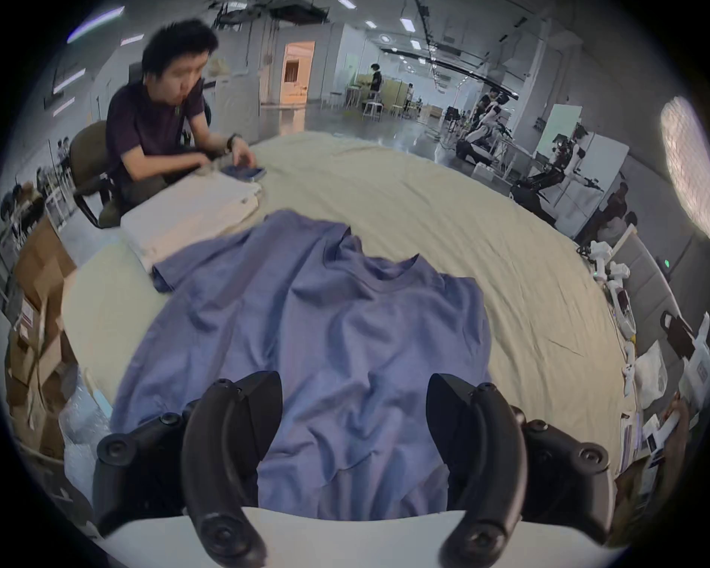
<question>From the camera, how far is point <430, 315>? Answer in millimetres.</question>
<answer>It's roughly 272 mm from the lens.</answer>
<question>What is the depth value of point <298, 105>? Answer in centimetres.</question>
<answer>About 430.4 cm.</answer>
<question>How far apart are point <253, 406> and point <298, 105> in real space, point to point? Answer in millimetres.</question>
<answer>The distance is about 6666 mm.</answer>
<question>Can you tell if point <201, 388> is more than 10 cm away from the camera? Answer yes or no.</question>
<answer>yes</answer>
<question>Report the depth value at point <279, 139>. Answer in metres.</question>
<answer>Roughly 0.701 m.</answer>
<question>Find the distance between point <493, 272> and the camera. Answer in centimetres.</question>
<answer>Depth: 37.1 cm.</answer>
